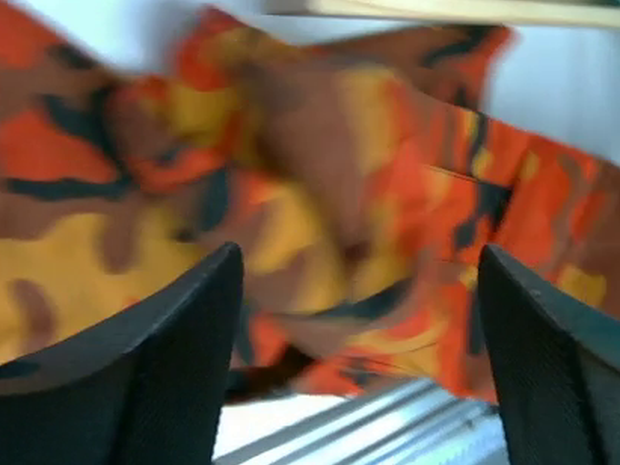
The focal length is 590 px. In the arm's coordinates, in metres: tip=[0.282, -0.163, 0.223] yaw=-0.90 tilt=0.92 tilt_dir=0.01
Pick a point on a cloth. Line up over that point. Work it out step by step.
Cloth: pixel (59, 184)
Where the gripper would land: (117, 162)
Offset right in the image ≈ -0.028 m
Offset up in the image ≈ -0.007 m
Image right, in the arm's axes = (cos(yaw), sin(yaw)) = (cos(-0.90), sin(-0.90)) = (0.622, -0.783)
Image up, in the arm's axes = (-sin(yaw), cos(yaw)) = (0.783, 0.622)
Move = offset right × image right + offset up × image up = -0.028 × (0.622, -0.783) + (-0.007) × (0.783, 0.622) = (-0.023, 0.018) m
New position = tip + move = (0.282, -0.163) + (-0.023, 0.018) = (0.259, -0.145) m
Length of the move = √((-0.023)² + 0.018²) = 0.029 m
Lined up before moving (within 0.02 m)? 0.029 ≥ 0.02, so no
